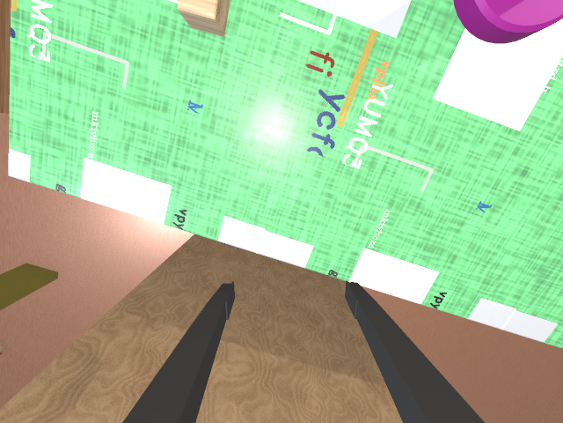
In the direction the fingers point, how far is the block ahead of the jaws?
0.071 m more.
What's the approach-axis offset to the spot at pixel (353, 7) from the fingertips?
0.094 m more.
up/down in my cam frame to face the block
I'd say up.
